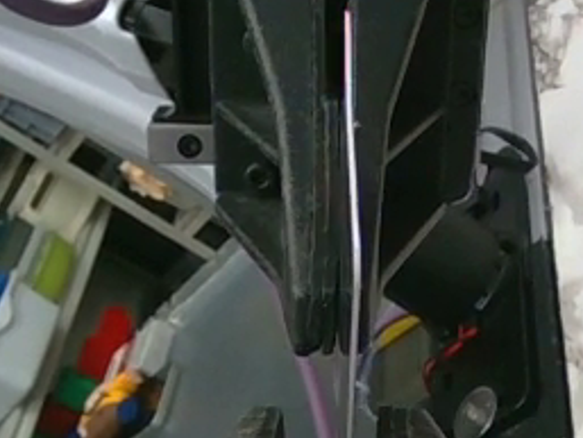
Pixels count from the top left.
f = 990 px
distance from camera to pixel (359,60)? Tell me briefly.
0.179 meters.
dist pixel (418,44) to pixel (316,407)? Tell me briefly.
Looks like 0.435 meters.
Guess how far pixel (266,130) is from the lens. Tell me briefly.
Roughly 0.213 meters from the viewpoint.
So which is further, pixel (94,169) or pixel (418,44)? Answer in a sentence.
Pixel (94,169) is the farther one.
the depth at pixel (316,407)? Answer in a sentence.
It's about 0.616 meters away.
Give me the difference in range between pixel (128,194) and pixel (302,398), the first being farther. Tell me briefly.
Roughly 2.153 meters farther from the camera.
